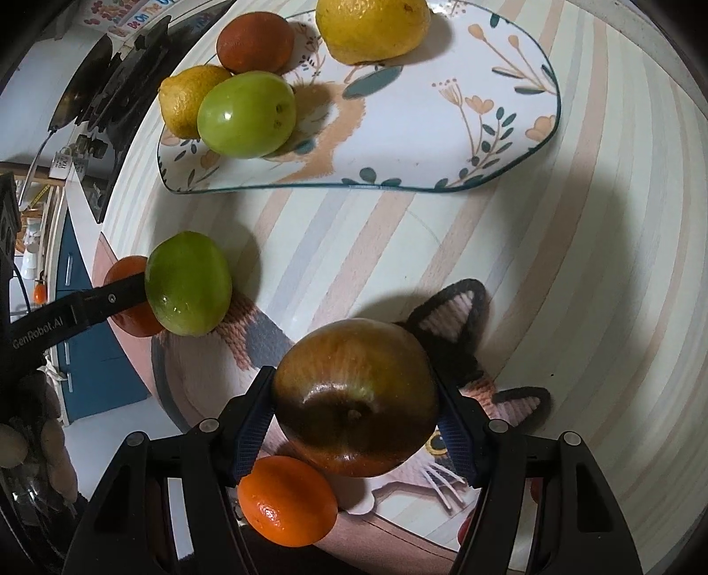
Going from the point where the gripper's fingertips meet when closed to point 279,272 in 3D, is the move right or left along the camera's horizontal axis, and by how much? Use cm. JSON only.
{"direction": "left", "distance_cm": 4.3}

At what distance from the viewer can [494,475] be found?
0.168 ft

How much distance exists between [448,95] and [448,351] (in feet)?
0.441

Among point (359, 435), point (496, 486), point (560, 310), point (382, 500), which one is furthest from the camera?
point (382, 500)

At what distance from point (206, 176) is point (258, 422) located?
0.513 ft

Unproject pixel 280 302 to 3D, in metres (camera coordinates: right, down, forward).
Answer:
(-0.041, 0.001, 0.152)

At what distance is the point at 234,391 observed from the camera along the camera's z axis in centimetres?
16.8

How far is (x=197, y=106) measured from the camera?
0.378 feet

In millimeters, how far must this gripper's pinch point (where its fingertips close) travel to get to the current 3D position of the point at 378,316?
32

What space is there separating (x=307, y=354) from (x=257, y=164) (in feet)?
0.388

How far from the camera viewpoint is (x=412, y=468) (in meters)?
0.130

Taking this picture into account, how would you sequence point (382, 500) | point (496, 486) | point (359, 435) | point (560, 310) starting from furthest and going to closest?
1. point (382, 500)
2. point (560, 310)
3. point (359, 435)
4. point (496, 486)

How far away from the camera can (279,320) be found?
0.153 m

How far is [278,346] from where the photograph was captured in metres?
0.154

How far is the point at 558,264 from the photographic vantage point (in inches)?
4.10

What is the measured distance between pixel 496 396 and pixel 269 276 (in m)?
0.140

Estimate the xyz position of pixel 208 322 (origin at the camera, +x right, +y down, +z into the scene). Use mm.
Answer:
(-79, 12, 136)

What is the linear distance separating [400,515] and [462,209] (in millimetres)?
183

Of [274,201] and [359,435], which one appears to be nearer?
[359,435]

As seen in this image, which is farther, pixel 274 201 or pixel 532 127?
pixel 274 201

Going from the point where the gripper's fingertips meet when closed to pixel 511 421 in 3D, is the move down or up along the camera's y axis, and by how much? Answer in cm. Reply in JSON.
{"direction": "down", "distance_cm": 2.5}

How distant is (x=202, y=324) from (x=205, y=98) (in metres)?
0.128

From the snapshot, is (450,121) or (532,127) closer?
(532,127)

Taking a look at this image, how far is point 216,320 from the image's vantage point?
0.466 ft

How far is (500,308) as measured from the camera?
0.115m

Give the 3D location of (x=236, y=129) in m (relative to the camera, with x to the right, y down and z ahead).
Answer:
(-0.056, -0.083, 0.105)

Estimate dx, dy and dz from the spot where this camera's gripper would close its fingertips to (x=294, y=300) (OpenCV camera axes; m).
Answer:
(-0.033, -0.037, 0.020)
